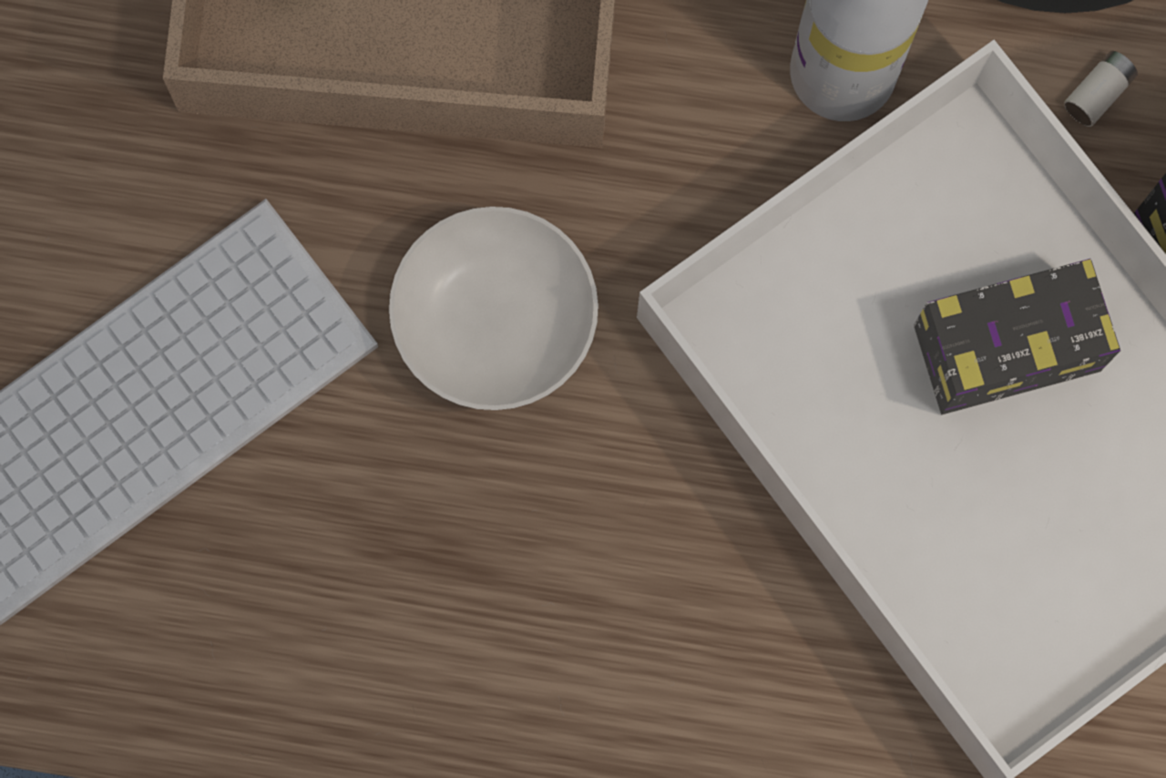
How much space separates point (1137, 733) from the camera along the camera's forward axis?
1786 mm

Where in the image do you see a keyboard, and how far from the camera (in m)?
(162,395), 1.811 m

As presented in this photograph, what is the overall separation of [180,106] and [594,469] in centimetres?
38.6

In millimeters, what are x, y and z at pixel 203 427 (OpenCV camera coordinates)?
(-259, 26, 1806)

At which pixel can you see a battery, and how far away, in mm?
(1100, 88), 1850 mm

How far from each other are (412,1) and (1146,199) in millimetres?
532

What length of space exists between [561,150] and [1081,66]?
0.374 metres

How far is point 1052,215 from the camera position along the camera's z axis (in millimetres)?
1855

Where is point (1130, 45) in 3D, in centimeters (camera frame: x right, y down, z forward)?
(38.9, -24.4, 188.4)

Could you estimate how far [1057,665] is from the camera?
5.879ft

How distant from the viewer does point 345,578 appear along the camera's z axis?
1803 mm

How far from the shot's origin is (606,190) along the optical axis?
73.21 inches

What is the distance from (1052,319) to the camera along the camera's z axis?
1768 mm

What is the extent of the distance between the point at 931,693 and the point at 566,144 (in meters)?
0.459

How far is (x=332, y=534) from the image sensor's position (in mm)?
1809

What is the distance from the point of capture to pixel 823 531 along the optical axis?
5.697ft
